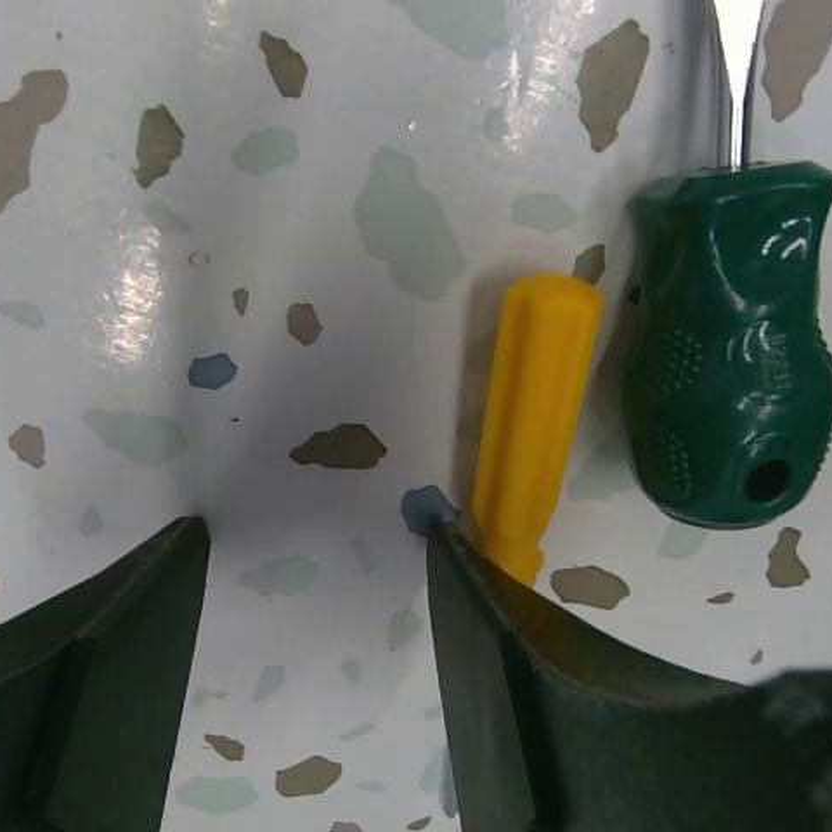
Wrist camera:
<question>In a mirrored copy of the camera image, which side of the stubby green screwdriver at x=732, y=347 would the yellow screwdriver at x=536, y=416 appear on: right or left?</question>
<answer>right</answer>
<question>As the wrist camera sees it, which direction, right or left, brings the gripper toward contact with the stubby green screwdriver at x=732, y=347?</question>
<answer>right</answer>
